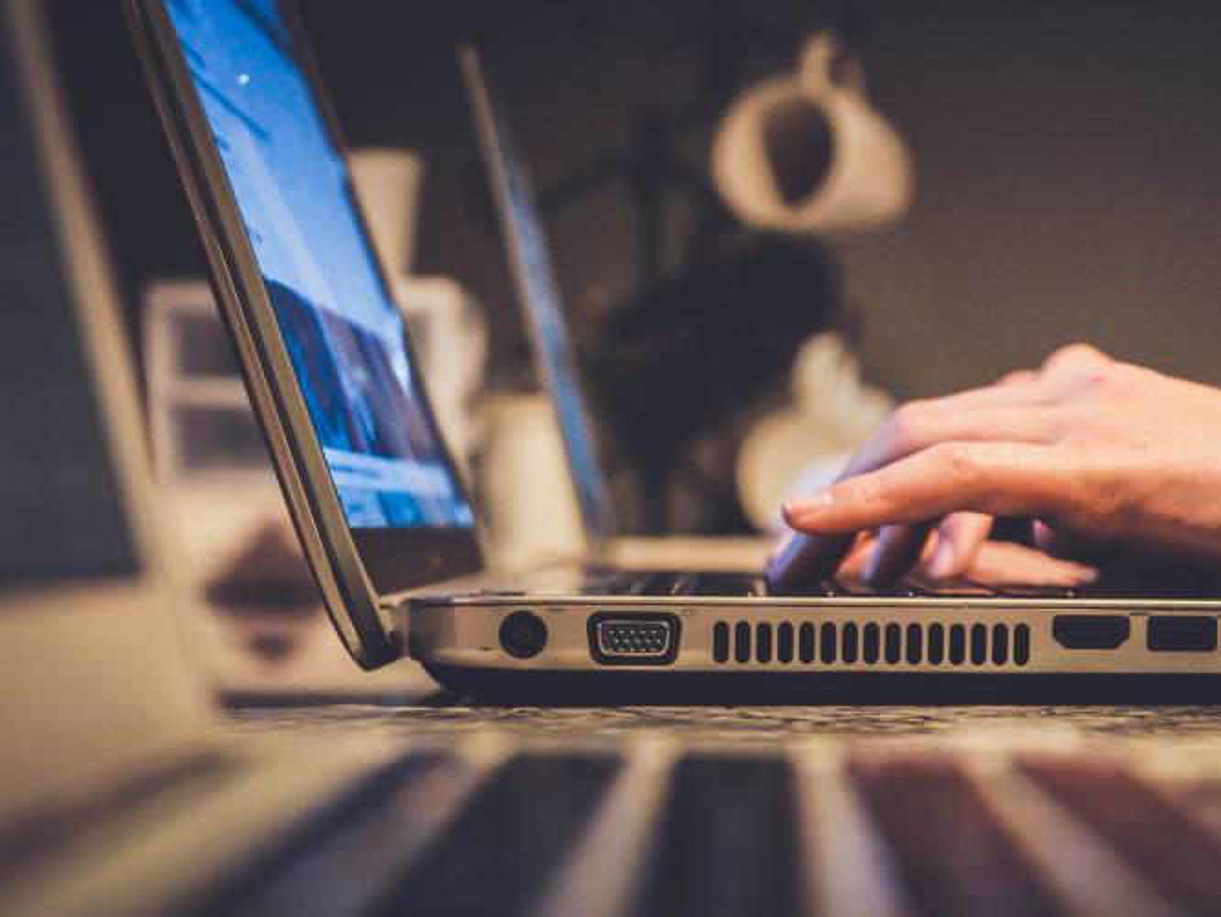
Please report the distance between the lens and the laptop base near [923, 692]. I need it in m. Tell me briefly.
Looks like 0.323 m.
Work out how far the air vent grille near [871, 642] is from the camera's viewpoint. I need it in m. Tell me briefly.
0.314 m from the camera.
Tell me the distance between the camera and the spot at pixel [154, 44]. I need it in m. Tell me briefly.
Close to 0.300 m.
What is the Euclidean distance between the laptop base near [923, 692] and the air vent grille near [871, 642] (m)? Tell me briefly.
Somewhere around 0.016 m.
Estimate how far from the lens the spot at pixel [70, 516] is. I need it in m. Tell me briefly.
The camera is 0.251 m from the spot at pixel [70, 516].
Please report the distance between the lens and the spot at pixel [138, 585]. I need it in m. Tell me briefly.
Looks like 0.248 m.
How far away from the viewer does the spot at pixel [849, 613] sit (m)? Tell me briefly.
The camera is 0.313 m from the spot at pixel [849, 613].
